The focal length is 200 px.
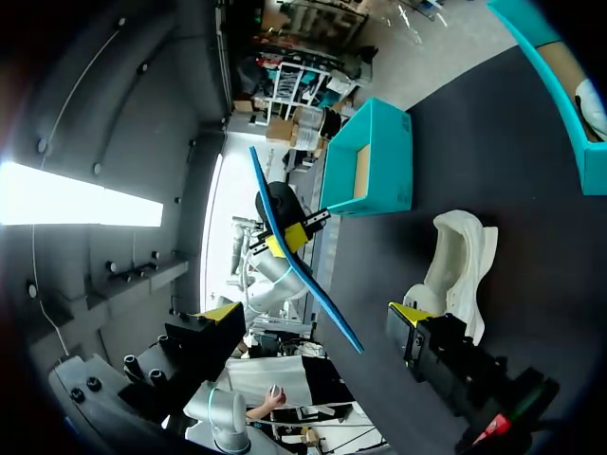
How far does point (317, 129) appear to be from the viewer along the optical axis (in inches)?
104.86

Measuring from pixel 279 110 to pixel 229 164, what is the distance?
70.76 inches

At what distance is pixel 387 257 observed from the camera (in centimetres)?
54.8

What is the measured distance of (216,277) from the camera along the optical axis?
4441 mm

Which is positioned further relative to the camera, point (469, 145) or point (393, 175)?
point (393, 175)

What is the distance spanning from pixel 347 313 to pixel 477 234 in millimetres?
604

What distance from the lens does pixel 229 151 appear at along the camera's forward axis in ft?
14.53

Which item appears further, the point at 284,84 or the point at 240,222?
the point at 284,84

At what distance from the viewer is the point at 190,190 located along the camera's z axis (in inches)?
163.72

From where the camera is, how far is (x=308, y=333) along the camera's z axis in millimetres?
2138

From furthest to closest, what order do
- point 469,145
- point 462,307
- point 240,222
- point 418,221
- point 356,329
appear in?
point 240,222, point 356,329, point 418,221, point 469,145, point 462,307

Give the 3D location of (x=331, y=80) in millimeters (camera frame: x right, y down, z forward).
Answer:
(244, -2526, 2566)

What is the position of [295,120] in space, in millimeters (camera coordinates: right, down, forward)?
(-308, -1641, 2565)

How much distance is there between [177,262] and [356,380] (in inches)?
185.32

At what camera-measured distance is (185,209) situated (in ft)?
13.63

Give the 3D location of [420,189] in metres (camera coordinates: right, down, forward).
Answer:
(0.258, -0.111, 0.440)

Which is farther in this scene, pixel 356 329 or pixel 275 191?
pixel 356 329

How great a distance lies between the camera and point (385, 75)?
1.94m

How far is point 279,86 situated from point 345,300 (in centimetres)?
370.7

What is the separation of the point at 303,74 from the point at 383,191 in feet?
10.85

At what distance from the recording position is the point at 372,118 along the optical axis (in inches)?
17.03

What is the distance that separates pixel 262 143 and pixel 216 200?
1.83 meters

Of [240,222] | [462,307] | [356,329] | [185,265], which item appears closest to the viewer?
[462,307]
